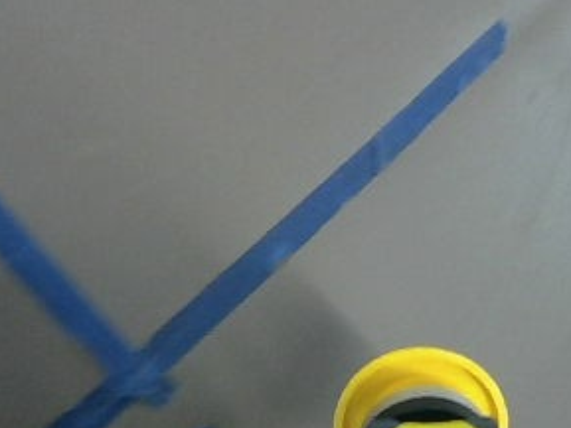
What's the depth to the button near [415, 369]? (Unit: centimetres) ~18.8 cm
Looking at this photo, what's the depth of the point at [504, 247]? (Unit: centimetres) ~30.5 cm
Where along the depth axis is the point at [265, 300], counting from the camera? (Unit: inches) ~10.5 in
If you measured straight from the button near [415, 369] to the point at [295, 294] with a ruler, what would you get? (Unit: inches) ~3.4 in
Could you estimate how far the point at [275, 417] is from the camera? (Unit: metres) ~0.255 m
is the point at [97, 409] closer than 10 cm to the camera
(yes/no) no
